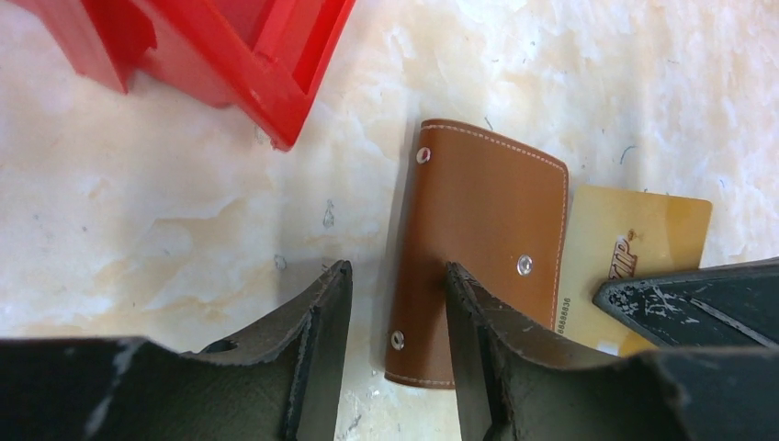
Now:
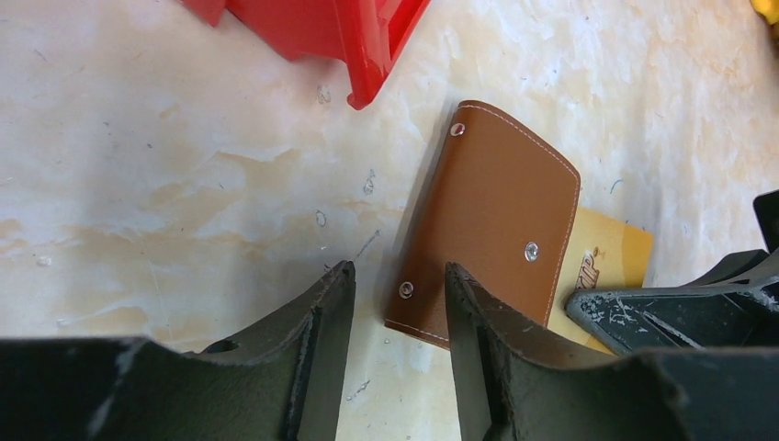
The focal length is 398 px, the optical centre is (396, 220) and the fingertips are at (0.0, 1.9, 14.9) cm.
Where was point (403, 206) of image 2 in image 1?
[372, 231]
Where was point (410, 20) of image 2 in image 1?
[327, 37]
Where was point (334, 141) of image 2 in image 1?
[282, 179]
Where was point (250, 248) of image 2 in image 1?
[208, 308]
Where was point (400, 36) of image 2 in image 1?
[318, 58]
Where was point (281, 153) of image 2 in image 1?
[225, 206]
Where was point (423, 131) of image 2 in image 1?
[382, 147]
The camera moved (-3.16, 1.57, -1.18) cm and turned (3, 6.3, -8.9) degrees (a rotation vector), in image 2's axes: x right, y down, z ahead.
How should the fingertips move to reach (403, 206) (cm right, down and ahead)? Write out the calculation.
Same point in image 1: (372, 231)
Lens distortion: small
Without the rotation = (372, 231) rotated by (-3, -6.3, 8.9) degrees = (325, 245)
Disparity in x = 325 - 403 = -78 px
Pixels from centre = 325 - 396 = -71 px
Depth = (focal length * move right - pixels from centre * move ahead) / disparity = (398 * (-3.16) - (-71) * (-1.18)) / (-78) = (-1257.68 - 83.78) / (-78) = -1341.46 / (-78) = 17.2 cm
Right of the camera = (x - centre x) * depth / focal length = (403 - 396) * 17.2 / 398 = 0.3 cm
Down from the camera = (y - centre y) * depth / focal length = (206 - 220) * 17.2 / 398 = -0.6 cm
Offset = (right, down, depth) - fingertips = (0.3, -0.6, 17.2) - (0.0, 1.9, 14.9) = (0.3, -2.5, 2.3) cm
Between the fingers? no
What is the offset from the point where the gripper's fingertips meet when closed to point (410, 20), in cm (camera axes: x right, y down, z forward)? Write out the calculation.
Same point in image 1: (327, 37)
Lens distortion: small
Without the rotation = (327, 37) rotated by (-3, -6.3, 8.9) degrees = (311, 46)
Disparity in x = 311 - 410 = -99 px
Pixels from centre = 311 - 396 = -85 px
Depth = (focal length * move right - pixels from centre * move ahead) / disparity = (398 * (-3.16) - (-85) * (-1.18)) / (-99) = (-1257.68 - 100.3) / (-99) = -1357.98 / (-99) = 13.7 cm
Right of the camera = (x - centre x) * depth / focal length = (410 - 396) * 13.7 / 398 = 0.5 cm
Down from the camera = (y - centre y) * depth / focal length = (20 - 220) * 13.7 / 398 = -6.9 cm
Offset = (right, down, depth) - fingertips = (0.5, -6.9, 13.7) - (0.0, 1.9, 14.9) = (0.5, -8.8, -1.2) cm
Between the fingers? no
